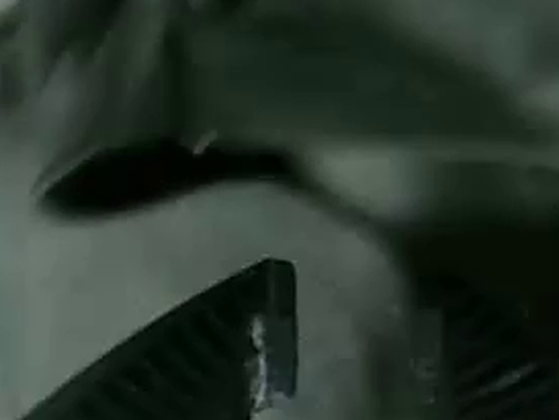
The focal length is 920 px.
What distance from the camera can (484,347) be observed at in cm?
11.0

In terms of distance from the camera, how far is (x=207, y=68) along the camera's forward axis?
13.8cm

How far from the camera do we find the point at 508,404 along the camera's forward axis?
3.92 inches

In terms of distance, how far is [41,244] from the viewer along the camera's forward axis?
15.4 cm

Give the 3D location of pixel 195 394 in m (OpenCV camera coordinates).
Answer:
(-0.009, 0.020, 0.105)

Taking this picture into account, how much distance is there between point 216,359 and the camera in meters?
0.111

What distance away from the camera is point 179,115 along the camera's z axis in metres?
0.140

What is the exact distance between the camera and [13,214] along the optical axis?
0.504 ft

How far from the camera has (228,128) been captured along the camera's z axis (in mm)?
138

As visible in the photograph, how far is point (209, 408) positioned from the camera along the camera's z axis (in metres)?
0.103

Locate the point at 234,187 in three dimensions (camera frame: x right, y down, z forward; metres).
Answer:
(-0.007, -0.003, 0.143)
